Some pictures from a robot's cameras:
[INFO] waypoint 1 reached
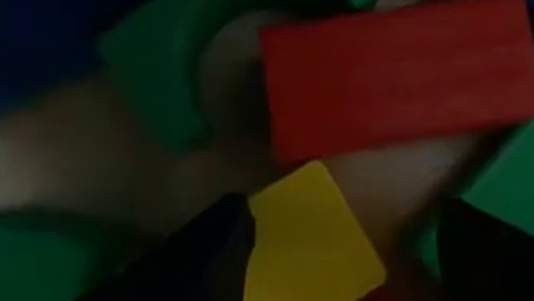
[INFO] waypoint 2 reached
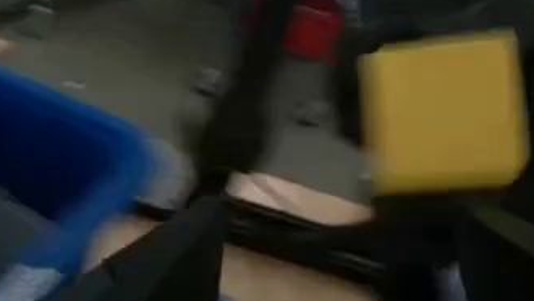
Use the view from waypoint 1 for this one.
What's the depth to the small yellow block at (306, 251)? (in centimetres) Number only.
10.1
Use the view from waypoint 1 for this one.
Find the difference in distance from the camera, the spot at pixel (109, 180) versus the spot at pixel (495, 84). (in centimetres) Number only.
3.2
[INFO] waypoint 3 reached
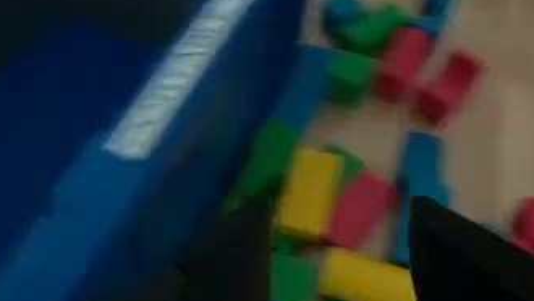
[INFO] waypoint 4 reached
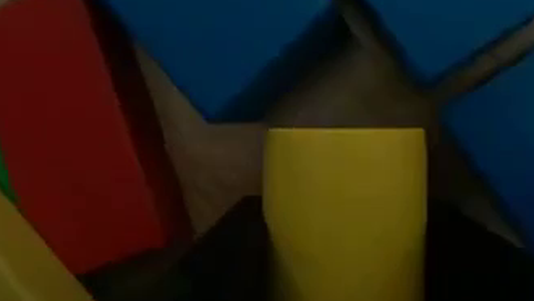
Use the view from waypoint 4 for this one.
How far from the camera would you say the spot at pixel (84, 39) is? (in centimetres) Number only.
10.1
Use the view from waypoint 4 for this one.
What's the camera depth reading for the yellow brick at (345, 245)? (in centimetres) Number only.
8.4
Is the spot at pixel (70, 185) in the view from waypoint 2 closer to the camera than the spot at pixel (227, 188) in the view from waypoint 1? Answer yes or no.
No.
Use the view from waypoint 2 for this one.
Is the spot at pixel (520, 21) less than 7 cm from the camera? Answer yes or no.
No.
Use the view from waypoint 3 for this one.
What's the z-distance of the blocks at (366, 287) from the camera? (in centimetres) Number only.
31.0
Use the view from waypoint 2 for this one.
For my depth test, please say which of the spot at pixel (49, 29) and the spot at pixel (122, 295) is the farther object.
spot at pixel (49, 29)
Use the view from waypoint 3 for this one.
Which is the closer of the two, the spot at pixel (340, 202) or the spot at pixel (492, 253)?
spot at pixel (492, 253)
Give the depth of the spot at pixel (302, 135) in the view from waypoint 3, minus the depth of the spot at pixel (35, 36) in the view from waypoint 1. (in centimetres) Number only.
26.6
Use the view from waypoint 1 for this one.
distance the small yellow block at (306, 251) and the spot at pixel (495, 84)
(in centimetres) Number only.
4.9
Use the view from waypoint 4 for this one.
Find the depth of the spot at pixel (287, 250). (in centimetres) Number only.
8.7
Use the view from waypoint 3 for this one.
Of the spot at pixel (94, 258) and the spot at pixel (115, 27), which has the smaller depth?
spot at pixel (94, 258)
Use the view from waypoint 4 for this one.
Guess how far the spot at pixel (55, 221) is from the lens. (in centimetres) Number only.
10.4
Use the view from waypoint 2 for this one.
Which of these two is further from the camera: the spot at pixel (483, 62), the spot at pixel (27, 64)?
spot at pixel (27, 64)
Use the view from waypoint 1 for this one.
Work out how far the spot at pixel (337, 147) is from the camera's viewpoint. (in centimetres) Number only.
10.1
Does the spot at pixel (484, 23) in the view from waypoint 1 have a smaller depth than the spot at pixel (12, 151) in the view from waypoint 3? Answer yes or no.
Yes.
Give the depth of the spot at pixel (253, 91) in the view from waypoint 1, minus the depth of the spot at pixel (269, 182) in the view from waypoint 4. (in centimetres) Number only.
4.0
